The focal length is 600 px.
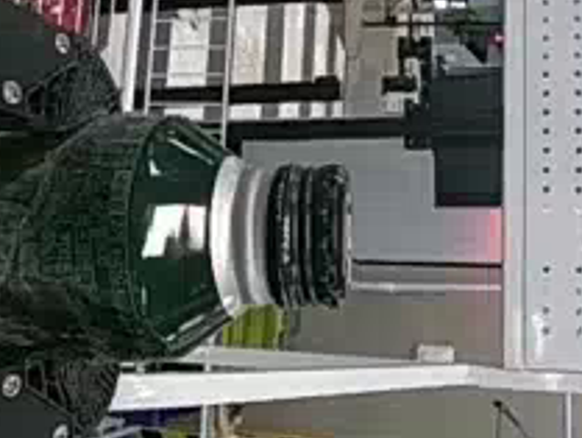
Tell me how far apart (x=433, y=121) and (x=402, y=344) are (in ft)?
2.72

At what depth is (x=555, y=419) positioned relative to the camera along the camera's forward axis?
5.632 ft

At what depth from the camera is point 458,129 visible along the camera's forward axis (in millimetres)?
1387

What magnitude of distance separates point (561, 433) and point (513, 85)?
5.084 ft

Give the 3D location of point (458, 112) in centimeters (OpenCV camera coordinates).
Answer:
(39.4, -24.9, 140.2)

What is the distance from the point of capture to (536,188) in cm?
46.9

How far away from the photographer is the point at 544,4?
495 mm

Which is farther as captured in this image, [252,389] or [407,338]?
[407,338]

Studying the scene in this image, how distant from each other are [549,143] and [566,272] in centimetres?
10.3

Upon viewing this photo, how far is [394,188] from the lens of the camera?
7.057 feet

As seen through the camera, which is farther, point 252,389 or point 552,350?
point 552,350

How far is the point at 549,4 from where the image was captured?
19.35 inches

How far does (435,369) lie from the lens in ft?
1.40

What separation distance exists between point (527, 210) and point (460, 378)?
0.465 feet

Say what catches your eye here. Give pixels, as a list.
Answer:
- pale silvery ring (240, 235)
- black ridged cap (307, 238)

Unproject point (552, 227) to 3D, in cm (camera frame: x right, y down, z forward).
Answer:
(20.6, 0.6, 46.2)

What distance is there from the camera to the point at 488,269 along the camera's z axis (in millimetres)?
2004
